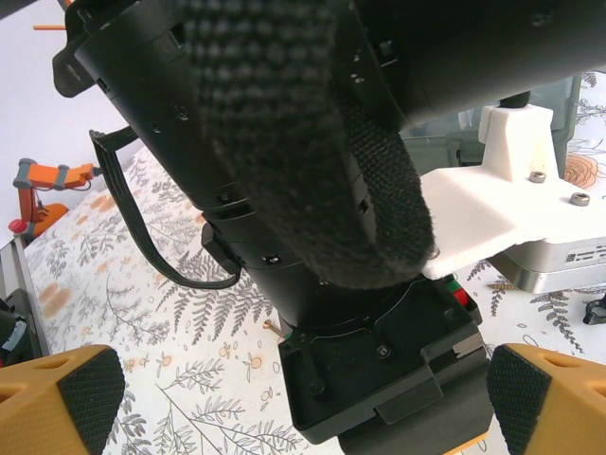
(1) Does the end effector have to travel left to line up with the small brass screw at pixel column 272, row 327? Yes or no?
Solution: Yes
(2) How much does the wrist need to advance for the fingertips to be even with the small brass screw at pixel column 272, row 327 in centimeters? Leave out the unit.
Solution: 14.6
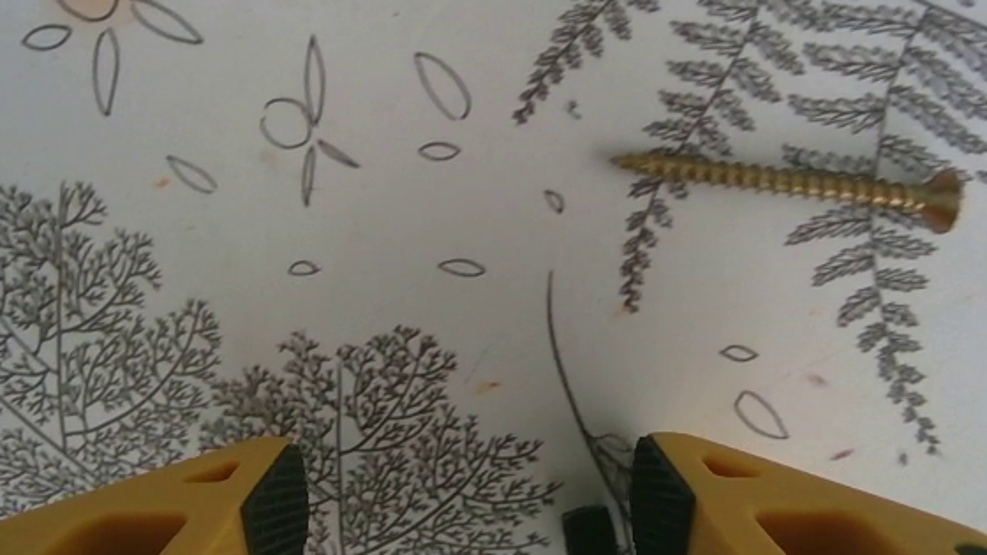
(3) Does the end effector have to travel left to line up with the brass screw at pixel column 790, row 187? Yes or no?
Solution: No
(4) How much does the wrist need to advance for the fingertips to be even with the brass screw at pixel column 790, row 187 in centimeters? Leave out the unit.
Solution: 0.8
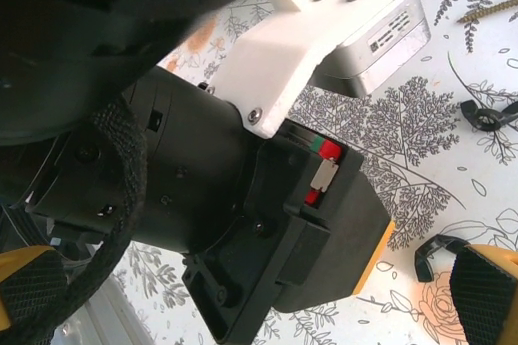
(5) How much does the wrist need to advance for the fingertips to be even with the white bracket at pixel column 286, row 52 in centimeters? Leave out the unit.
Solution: 6.1
